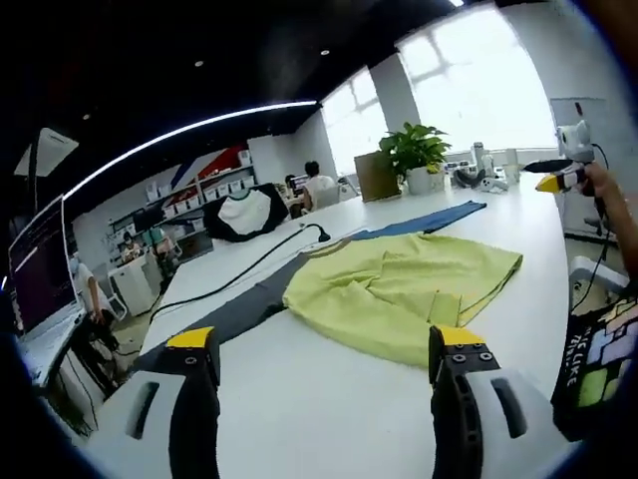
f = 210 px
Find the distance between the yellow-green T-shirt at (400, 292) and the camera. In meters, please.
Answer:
0.245 m
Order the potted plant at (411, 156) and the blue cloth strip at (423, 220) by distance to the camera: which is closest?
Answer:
the blue cloth strip
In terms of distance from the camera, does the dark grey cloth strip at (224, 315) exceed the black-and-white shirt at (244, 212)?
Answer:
no
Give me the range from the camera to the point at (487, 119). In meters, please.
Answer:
1.529 m
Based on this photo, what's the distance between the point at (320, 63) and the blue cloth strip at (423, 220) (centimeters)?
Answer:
329.0 cm
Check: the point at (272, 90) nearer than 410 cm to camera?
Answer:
yes
